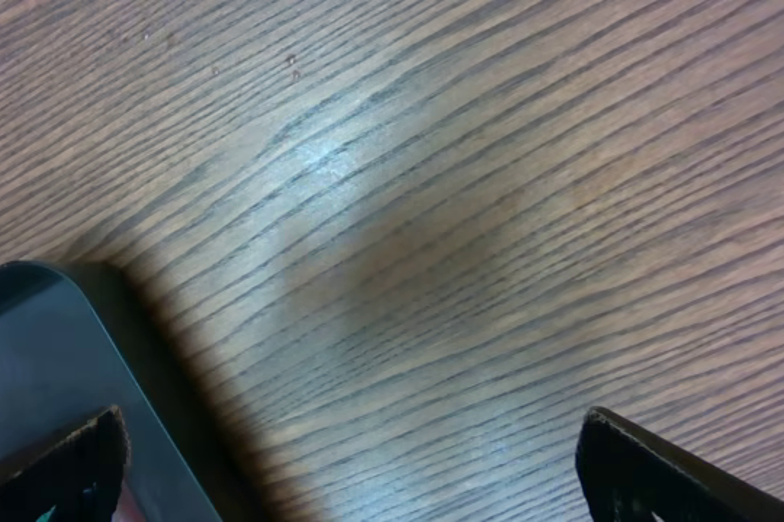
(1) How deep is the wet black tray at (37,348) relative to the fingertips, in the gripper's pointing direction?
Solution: 0.11 m.
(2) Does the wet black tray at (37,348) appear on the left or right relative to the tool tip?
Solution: Should be left.
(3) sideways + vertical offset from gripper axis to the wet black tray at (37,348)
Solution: The gripper should go 0.15 m left and 0.06 m down.
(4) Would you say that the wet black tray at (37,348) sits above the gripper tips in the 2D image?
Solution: Yes.
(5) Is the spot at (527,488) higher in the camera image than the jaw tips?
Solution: No.
